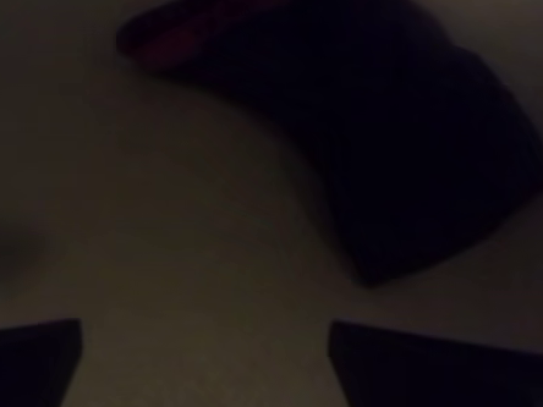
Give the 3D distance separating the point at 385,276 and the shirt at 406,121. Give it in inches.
4.2 inches
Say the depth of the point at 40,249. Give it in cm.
26.4 centimetres
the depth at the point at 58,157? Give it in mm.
289 millimetres
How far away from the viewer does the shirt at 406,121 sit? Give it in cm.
28.2 centimetres
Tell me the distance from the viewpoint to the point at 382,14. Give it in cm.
30.8 centimetres
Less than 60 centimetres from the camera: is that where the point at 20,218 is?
Yep
